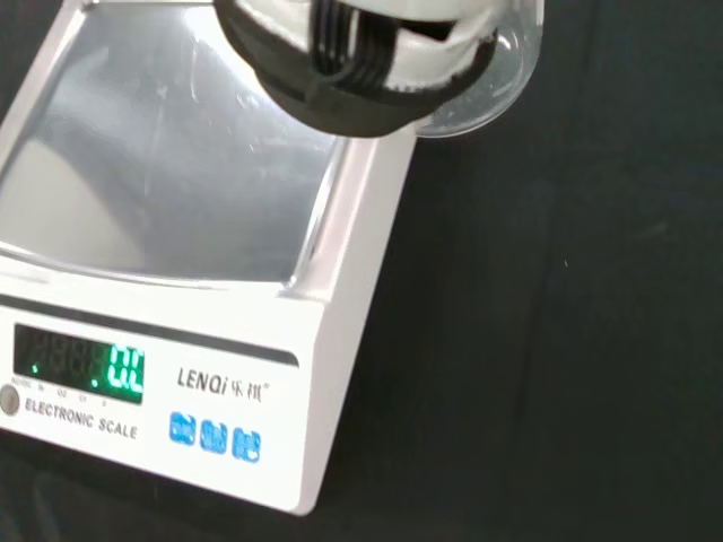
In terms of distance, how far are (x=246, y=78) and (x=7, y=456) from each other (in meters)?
0.23

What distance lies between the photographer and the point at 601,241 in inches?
12.85

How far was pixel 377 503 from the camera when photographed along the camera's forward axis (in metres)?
0.30

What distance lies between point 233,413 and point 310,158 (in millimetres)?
115

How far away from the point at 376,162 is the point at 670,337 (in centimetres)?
15.0

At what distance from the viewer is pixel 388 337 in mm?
333

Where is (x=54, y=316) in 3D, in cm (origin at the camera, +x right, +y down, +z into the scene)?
(-14.7, 2.1, 33.0)

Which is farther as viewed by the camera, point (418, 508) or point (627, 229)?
point (627, 229)

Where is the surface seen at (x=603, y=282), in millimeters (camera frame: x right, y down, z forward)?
(109, 5, 318)

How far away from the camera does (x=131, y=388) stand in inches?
12.46

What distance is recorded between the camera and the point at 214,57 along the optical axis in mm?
339

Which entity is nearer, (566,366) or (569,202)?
(566,366)

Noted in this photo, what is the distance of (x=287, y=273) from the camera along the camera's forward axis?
27.7 centimetres

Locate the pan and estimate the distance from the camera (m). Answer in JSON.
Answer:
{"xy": [170, 158], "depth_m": 0.322}

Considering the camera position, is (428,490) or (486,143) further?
(486,143)

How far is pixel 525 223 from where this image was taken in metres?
0.34

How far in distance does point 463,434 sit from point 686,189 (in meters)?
0.15

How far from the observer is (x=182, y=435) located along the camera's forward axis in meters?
0.31
